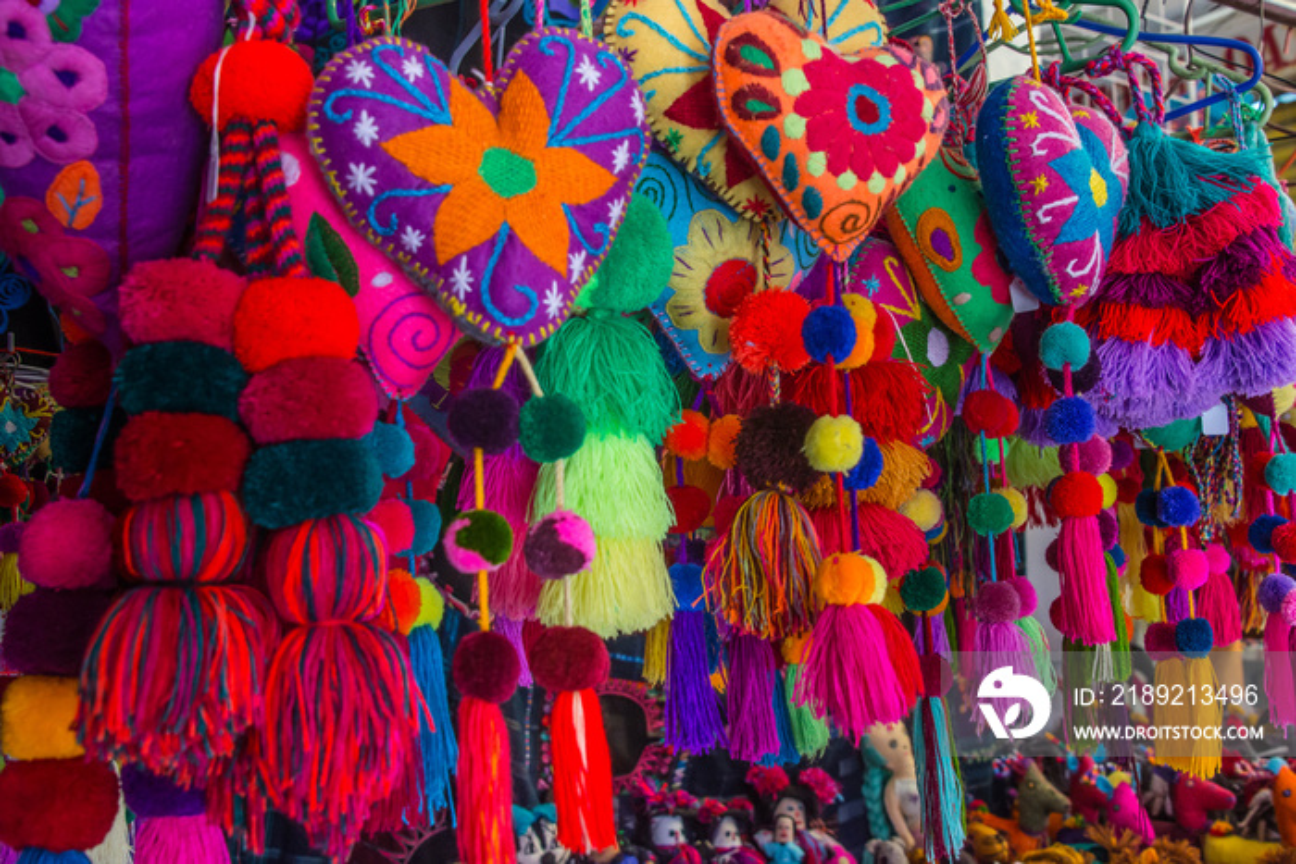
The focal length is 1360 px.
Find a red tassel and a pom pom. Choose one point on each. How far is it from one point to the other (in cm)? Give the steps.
Red tassel: pixel (582, 774), depth ≈ 67.9 cm
Pom pom: pixel (310, 481), depth ≈ 56.8 cm
Difference in the image plane ≈ 18.6 cm
Depth difference = 67.9 - 56.8 = 11.1 cm
Straight-line distance = sqrt(difference in the image plane^2 + depth difference^2) = sqrt(18.6^2 + 11.1^2) = 21.7 cm
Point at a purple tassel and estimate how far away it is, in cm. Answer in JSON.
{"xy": [691, 689], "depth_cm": 88.2}
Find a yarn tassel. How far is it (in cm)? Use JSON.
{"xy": [441, 722], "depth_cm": 73.7}
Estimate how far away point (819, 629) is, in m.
0.747
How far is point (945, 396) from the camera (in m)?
0.941
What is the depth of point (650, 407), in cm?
74.8
